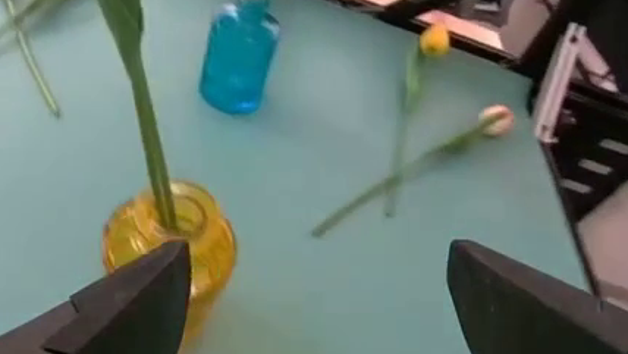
- the surface at (91, 165) or the surface at (548, 13) in front: surface at (91, 165)
- depth to the surface at (18, 128) (centimeters): 37.0
- the surface at (219, 278) depth (from camera) (centimeters): 25.2
- the surface at (360, 181) depth estimate (centimeters): 45.9
